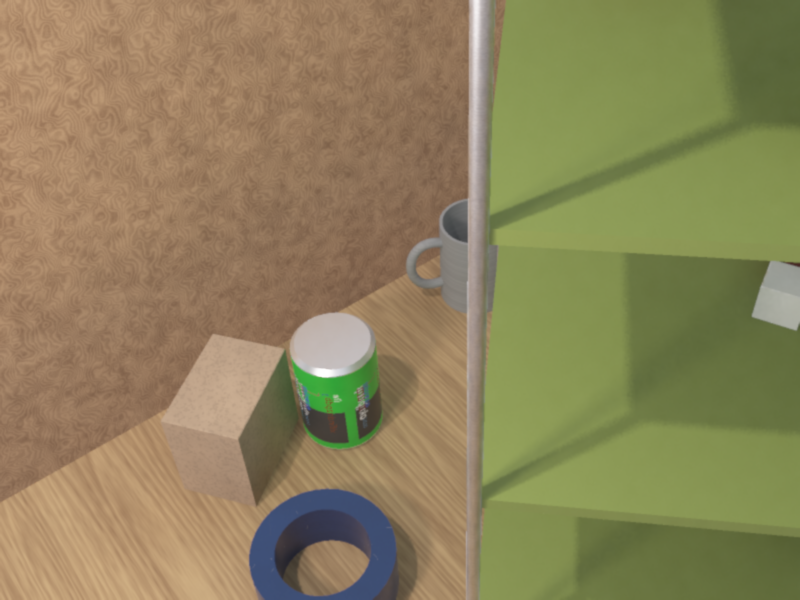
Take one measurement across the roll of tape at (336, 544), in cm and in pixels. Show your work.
Real size ≈ 11.4 cm
Opposite edges: (251, 544), (395, 544)
Apparent size = 395 - 251 = 144 px
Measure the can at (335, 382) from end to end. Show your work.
Real size ≈ 12.5 cm
Opposite edges: (329, 313), (342, 448)
Apparent size = sqrt((342 - 329)^2 + (448 - 313)^2) = 136 px
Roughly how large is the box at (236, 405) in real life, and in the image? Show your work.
Real size ≈ 14.4 cm
Opposite edges: (195, 491), (265, 345)
Apparent size = sqrt((265 - 195)^2 + (491 - 345)^2) = 162 px
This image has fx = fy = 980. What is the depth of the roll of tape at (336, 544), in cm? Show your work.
Depth = focal length * real size / apparent size = 980 * 11.4 / 144 = 77.6 cm
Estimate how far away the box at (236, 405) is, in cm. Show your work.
Depth = focal length * real size / apparent size = 980 * 14.4 / 162 = 87.1 cm
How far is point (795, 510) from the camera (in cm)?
57.0
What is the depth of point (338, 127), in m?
1.101
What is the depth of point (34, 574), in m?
0.815
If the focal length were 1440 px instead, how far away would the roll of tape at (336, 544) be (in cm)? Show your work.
Depth = focal length * real size / apparent size = 1440 * 11.4 / 144 = 114.0 cm
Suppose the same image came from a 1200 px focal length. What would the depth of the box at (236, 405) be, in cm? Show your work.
Depth = focal length * real size / apparent size = 1200 * 14.4 / 162 = 106.7 cm
